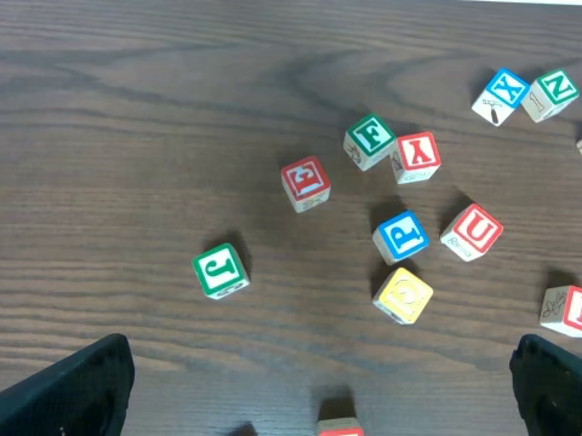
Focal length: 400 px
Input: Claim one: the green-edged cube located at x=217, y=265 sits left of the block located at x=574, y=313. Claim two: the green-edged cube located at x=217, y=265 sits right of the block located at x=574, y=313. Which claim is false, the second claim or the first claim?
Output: the second claim
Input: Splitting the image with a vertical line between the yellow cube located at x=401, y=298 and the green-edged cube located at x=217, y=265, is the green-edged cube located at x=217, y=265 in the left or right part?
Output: left
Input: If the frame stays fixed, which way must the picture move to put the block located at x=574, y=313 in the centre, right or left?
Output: left
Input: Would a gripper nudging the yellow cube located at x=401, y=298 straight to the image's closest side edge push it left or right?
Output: right
